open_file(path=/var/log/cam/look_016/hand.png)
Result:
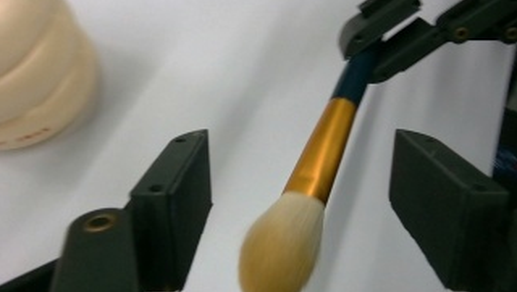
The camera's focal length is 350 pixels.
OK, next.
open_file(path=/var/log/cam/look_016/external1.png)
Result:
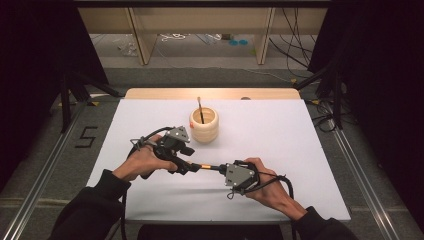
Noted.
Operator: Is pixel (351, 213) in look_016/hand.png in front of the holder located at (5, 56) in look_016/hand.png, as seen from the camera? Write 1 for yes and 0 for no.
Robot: 0
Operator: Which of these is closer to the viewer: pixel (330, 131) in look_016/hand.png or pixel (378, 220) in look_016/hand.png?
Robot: pixel (330, 131) in look_016/hand.png
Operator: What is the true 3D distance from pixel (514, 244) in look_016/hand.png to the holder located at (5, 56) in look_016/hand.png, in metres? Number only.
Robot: 0.201
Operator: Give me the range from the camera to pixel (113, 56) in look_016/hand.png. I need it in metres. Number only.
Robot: 0.260
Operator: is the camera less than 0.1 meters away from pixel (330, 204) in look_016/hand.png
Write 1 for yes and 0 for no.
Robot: 0
